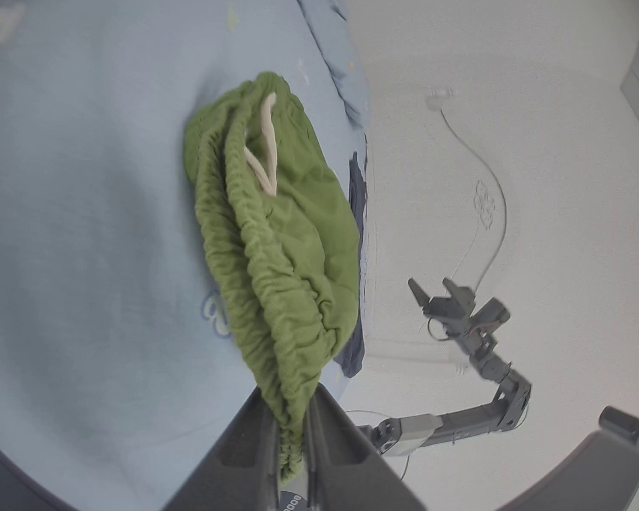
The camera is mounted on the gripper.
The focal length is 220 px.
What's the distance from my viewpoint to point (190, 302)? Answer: 126mm
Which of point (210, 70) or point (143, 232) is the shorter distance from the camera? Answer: point (143, 232)
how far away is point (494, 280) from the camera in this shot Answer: 811mm
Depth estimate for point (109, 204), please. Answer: 77mm
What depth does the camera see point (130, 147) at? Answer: 84mm
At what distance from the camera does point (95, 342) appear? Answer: 66mm
